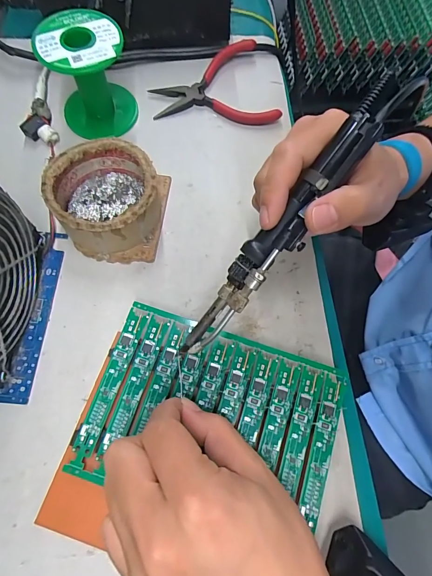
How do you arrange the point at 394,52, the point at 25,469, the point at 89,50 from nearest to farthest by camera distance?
the point at 25,469, the point at 89,50, the point at 394,52

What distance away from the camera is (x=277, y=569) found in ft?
0.46

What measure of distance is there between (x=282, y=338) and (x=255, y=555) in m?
0.15

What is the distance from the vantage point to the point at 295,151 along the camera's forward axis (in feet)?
0.65

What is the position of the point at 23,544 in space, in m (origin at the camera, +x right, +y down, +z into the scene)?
(-0.122, 0.162, 0.213)

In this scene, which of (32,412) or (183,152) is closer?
(32,412)

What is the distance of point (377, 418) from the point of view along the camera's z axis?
41.4cm

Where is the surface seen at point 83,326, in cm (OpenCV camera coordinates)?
(-10.4, 3.0, 26.3)

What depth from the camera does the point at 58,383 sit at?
249 mm

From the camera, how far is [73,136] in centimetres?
32.4

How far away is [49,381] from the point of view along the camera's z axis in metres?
0.25

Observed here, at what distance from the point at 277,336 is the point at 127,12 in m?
0.33

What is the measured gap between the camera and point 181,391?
0.24m

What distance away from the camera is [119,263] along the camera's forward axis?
0.925 ft

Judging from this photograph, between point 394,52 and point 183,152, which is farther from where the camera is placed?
point 394,52

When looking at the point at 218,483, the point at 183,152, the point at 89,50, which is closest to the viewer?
the point at 218,483

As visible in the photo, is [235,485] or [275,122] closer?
[235,485]

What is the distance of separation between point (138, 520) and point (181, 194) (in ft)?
0.81

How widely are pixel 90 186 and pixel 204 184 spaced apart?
0.10 meters

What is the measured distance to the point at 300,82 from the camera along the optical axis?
0.67m

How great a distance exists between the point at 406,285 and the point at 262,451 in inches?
11.00

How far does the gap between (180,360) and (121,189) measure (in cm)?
16.3

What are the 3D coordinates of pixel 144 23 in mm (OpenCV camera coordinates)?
(-70, -259, 329)
